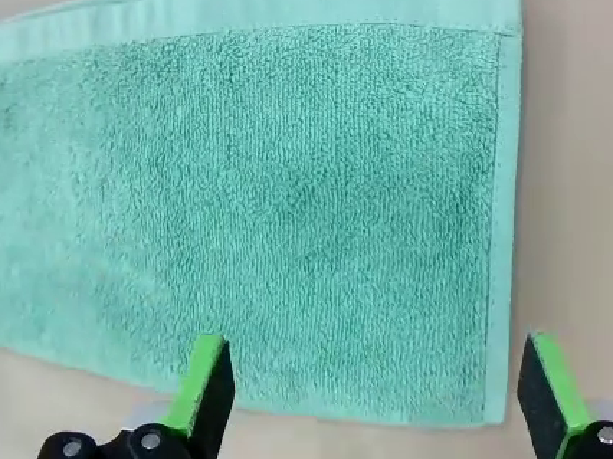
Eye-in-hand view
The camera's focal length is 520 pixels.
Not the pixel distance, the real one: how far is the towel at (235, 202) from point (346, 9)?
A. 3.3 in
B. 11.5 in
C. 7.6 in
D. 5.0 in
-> A
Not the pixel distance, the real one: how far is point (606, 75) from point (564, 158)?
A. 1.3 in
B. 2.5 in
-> A
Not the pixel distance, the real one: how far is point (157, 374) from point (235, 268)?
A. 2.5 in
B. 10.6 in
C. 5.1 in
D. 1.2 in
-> A
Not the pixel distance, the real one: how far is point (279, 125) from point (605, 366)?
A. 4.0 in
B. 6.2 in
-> B
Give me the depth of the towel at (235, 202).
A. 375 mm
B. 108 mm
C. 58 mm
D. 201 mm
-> D
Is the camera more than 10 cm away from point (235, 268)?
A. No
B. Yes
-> B
